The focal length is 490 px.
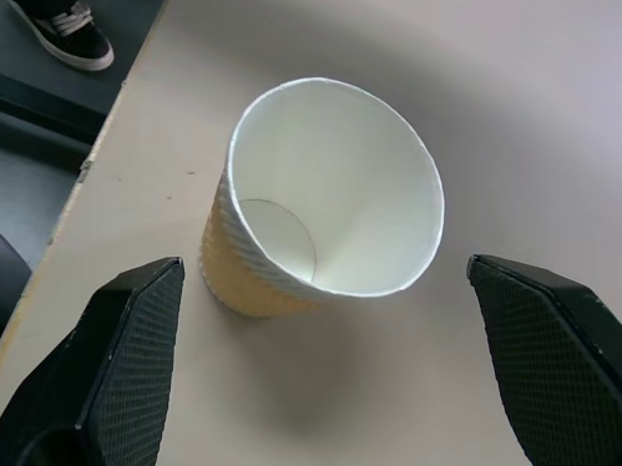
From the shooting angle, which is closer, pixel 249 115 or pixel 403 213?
pixel 249 115

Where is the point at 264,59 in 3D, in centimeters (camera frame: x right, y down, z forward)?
(-2.5, -9.3, 25.9)

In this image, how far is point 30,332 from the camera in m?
0.176

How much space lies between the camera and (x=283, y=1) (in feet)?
0.903

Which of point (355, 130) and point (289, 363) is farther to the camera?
point (289, 363)

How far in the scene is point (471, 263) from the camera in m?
0.110

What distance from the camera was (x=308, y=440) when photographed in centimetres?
20.9

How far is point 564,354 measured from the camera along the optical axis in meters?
0.075

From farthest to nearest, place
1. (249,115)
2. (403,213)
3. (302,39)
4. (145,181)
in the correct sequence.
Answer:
(302,39) > (145,181) > (403,213) > (249,115)

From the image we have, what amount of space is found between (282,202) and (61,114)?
781 millimetres

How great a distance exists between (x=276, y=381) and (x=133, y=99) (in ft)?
0.465

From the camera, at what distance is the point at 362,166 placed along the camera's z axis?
7.40 inches

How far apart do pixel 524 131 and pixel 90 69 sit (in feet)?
3.121

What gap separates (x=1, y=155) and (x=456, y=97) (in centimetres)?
88.4

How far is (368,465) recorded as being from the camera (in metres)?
0.216

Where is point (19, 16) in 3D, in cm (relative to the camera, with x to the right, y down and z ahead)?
(-61.5, -45.7, 97.5)

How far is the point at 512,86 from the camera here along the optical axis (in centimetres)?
33.4

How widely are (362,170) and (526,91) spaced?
0.208 meters

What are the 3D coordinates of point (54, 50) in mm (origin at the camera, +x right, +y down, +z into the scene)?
(-532, -379, 969)

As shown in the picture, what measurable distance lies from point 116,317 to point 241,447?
14.6 centimetres

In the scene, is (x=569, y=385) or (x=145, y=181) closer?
(x=569, y=385)

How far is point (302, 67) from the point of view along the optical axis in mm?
268

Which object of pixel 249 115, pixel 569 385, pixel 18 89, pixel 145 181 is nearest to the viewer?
pixel 569 385
